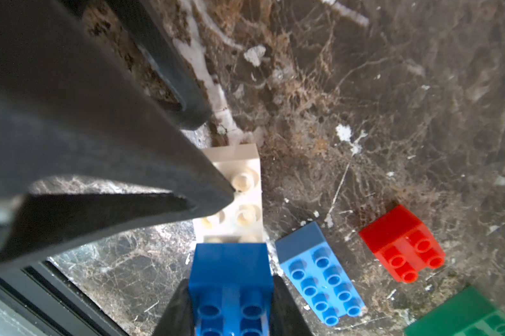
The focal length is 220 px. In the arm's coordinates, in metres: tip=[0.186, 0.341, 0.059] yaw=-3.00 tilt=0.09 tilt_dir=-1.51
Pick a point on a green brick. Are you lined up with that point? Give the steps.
Green brick: pixel (461, 329)
Where the gripper would land: (233, 290)
Error right in the image ~ 0.170 m
Error up in the image ~ -0.082 m
Image right, in the arm's axes = (cos(yaw), sin(yaw)) = (cos(-3.00), sin(-3.00)) = (-0.990, -0.141)
Image up, in the arm's axes = (-sin(yaw), cos(yaw)) = (0.141, -0.990)
Move = error right * image right + error up * image up = 0.170 * (-0.990, -0.141) + (-0.082) * (0.141, -0.990) = (-0.180, 0.057) m
Goal = tip + move = (0.186, 0.341) + (-0.180, 0.057) = (0.006, 0.398) m
Length of the move = sqrt((-0.180)**2 + 0.057**2) = 0.189 m
Lined up (within 0.02 m)? 0.189 >= 0.02, so no
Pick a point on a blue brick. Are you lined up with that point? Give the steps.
Blue brick: pixel (310, 264)
Where the gripper would land: (233, 290)
Error right in the image ~ 0.048 m
Error up in the image ~ -0.019 m (measured in the arm's xy plane; from this camera angle, the point appears above the landing spot)
Image right, in the arm's axes = (cos(yaw), sin(yaw)) = (cos(-3.00), sin(-3.00)) = (-0.990, -0.141)
Image up, in the arm's axes = (-sin(yaw), cos(yaw)) = (0.141, -0.990)
Move = error right * image right + error up * image up = 0.048 * (-0.990, -0.141) + (-0.019) * (0.141, -0.990) = (-0.050, 0.012) m
Goal = tip + move = (0.186, 0.341) + (-0.050, 0.012) = (0.136, 0.353) m
Length of the move = sqrt((-0.050)**2 + 0.012**2) = 0.051 m
Lined up (within 0.02 m)? 0.051 >= 0.02, so no
